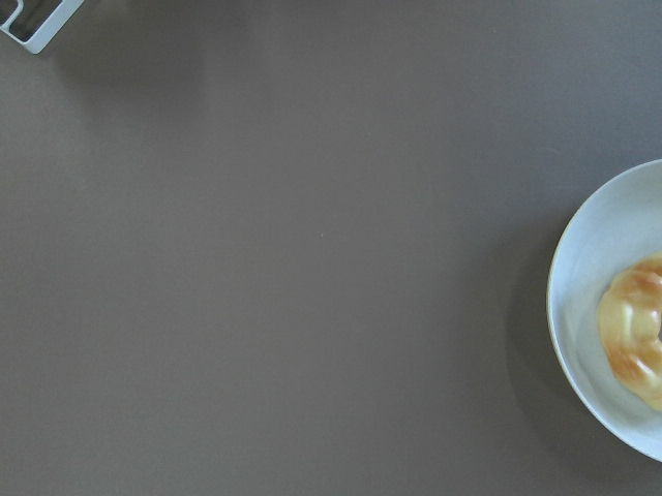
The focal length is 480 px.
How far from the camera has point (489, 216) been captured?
345mm

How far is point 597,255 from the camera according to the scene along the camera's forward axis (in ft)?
1.100

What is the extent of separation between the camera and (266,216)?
0.346 meters

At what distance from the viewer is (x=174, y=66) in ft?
1.193

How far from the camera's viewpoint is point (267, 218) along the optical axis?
34.6cm

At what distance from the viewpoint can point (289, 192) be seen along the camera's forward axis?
34.8 cm

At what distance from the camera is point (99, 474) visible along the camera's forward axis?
0.321 meters

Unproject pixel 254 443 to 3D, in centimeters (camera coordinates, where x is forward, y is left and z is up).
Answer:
(32.2, 5.1, -12.9)

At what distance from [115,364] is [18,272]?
99 millimetres

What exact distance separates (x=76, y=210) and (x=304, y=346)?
193 millimetres

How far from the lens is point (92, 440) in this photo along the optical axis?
1.064ft

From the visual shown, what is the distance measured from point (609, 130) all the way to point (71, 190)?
0.397 metres

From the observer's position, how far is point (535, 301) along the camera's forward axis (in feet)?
1.102

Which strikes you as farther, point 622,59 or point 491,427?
point 622,59

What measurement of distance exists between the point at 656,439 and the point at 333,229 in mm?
252

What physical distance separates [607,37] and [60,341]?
0.459m

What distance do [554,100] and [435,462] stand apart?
27.3cm

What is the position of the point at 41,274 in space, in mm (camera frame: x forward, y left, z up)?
(343, 207, -17)

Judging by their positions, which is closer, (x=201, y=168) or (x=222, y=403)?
(x=222, y=403)

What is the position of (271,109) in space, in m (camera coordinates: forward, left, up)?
(0.358, 0.045, 0.106)

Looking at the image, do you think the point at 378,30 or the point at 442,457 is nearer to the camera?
the point at 442,457
